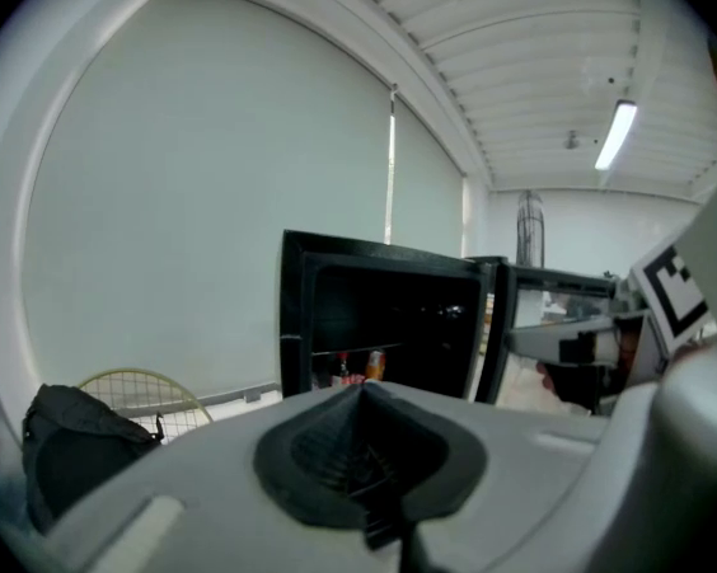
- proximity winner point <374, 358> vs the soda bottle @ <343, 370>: the soda bottle @ <343, 370>
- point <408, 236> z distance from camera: 145cm
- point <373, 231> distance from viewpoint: 116cm
